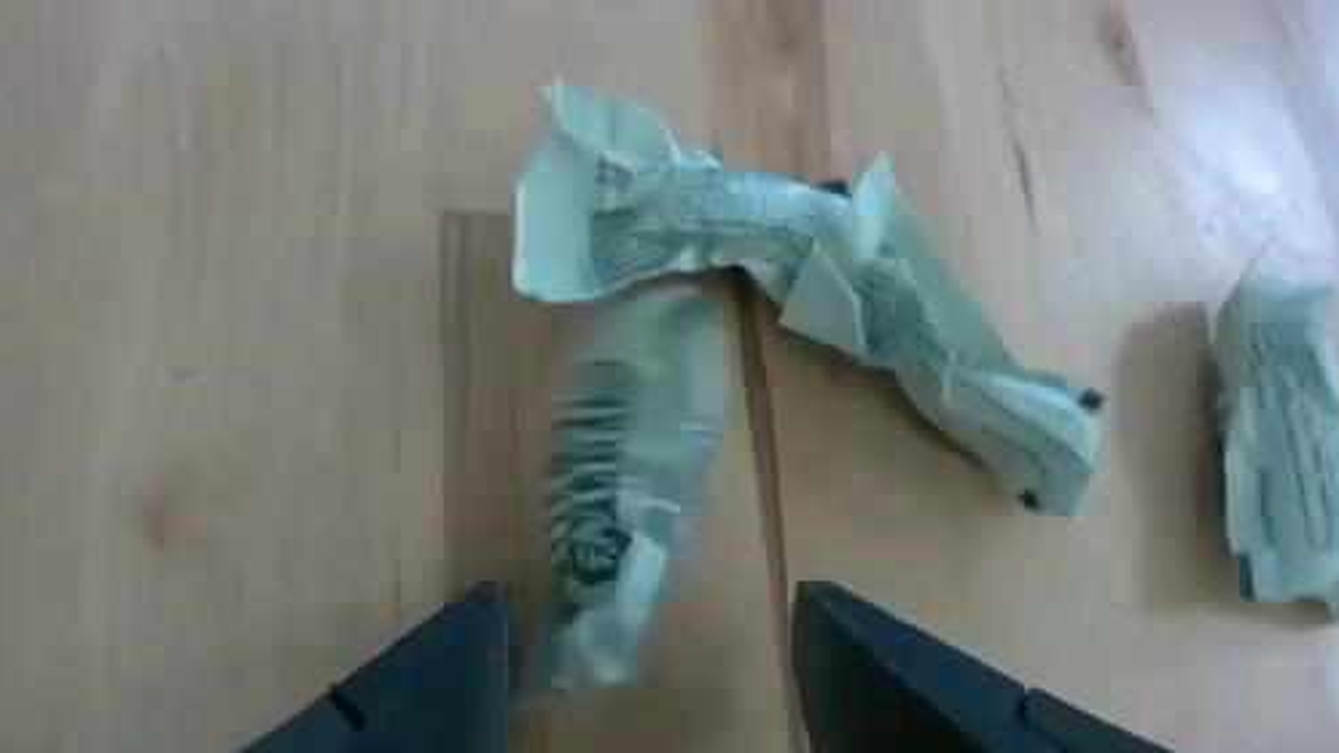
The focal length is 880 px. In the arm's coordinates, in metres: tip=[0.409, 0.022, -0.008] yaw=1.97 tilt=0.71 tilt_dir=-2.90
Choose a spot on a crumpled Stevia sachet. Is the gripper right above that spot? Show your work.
Crumpled Stevia sachet: pixel (609, 512)
Where the gripper would land: (668, 630)
Offset right in the image ≈ -0.010 m
Offset up in the image ≈ 0.013 m
Image right, in the arm's axes = (cos(yaw), sin(yaw)) = (cos(1.97), sin(1.97)) = (-0.389, 0.921)
Image up, in the arm's axes = (-sin(yaw), cos(yaw)) = (-0.921, -0.389)
Move = offset right * image right + offset up * image up = -0.010 * (-0.389, 0.921) + 0.013 * (-0.921, -0.389) = (-0.008, -0.014) m
New position = tip + move = (0.409, 0.022) + (-0.008, -0.014) = (0.401, 0.008) m
Length of the move = sqrt((-0.008)^2 + (-0.014)^2) = 0.016 m
Lined up (within 0.02 m)? 0.016 < 0.02, so yes
